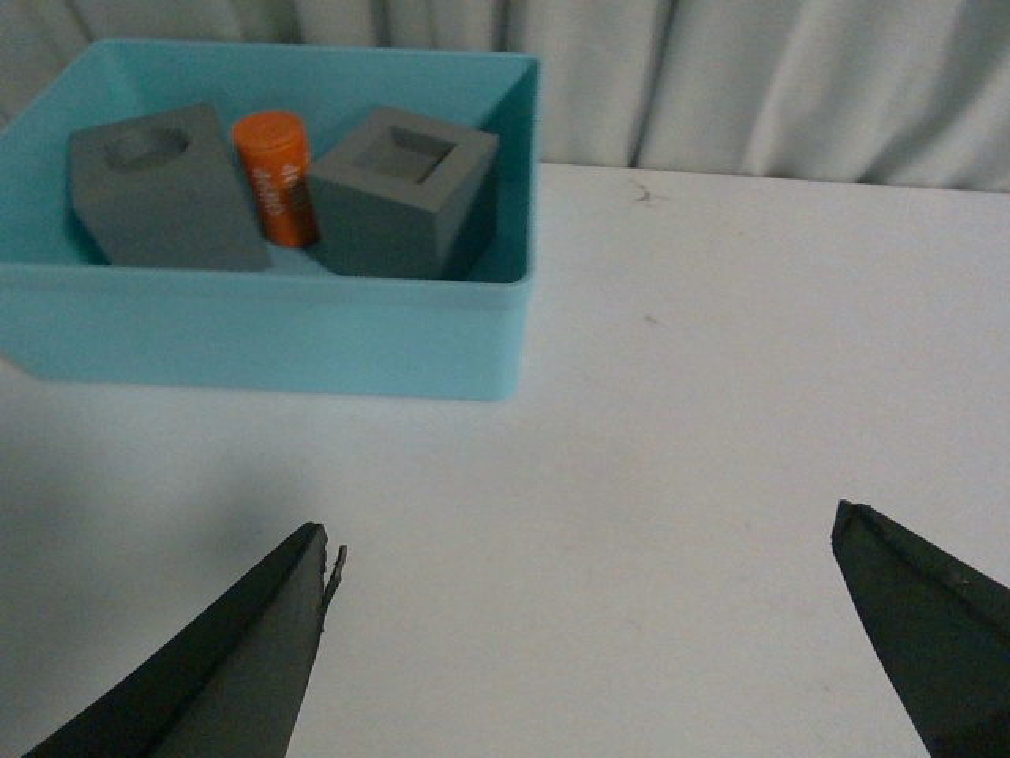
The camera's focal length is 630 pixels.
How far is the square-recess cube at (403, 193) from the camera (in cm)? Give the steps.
Physical size: about 11.9 cm
Endpoints: (309, 189), (497, 197)
Apparent size = sqrt((497 - 309)^2 + (197 - 189)^2) = 188 px
Depth = focal length * physical size / apparent size = 630 * 11.9 / 188 = 39.9 cm
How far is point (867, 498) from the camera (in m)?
0.344
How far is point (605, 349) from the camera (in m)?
0.406
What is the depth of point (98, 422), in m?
0.362
